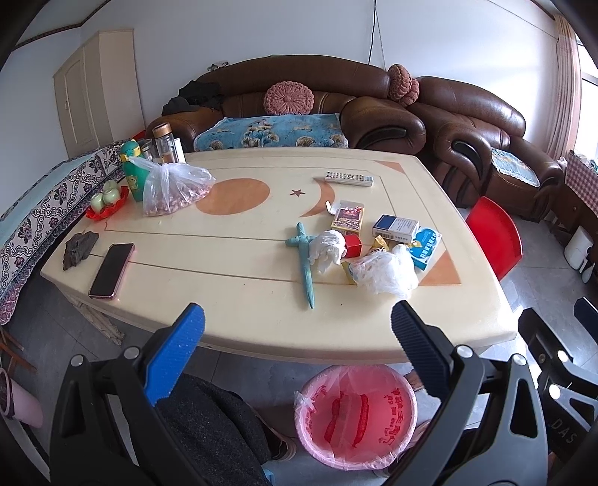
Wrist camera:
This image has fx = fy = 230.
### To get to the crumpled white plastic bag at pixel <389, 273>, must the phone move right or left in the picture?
Right.

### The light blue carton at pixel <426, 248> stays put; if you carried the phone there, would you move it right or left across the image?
Right.

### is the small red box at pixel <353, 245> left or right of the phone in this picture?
Right.

